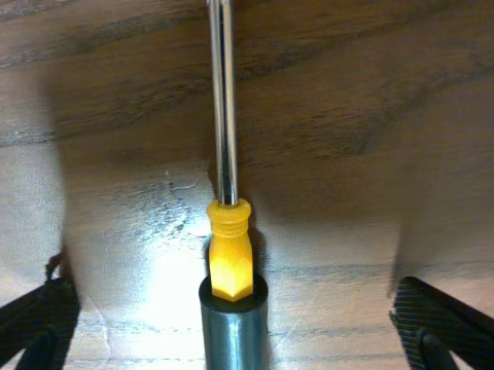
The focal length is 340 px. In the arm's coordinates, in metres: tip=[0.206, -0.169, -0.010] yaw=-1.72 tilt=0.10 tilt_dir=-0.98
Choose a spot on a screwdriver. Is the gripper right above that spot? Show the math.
Screwdriver: pixel (234, 287)
Spot straight below the gripper: (231, 306)
Gap right in the picture ≈ 0.000 m
Gap up in the picture ≈ 0.014 m
Picture right, in the arm's axes = (cos(yaw), sin(yaw)) = (cos(-1.72), sin(-1.72)) = (-0.149, -0.989)
Picture up, in the arm's axes = (-sin(yaw), cos(yaw)) = (0.989, -0.149)
Move = gap right * picture right + gap up * picture up = 0.000 * (-0.149, -0.989) + 0.014 * (0.989, -0.149) = (0.014, -0.002) m
New position = tip + move = (0.206, -0.169) + (0.014, -0.002) = (0.220, -0.171) m
Length of the move = sqrt(0.014^2 + (-0.002)^2) = 0.014 m
Lined up (within 0.02 m)? 0.014 < 0.02, so yes
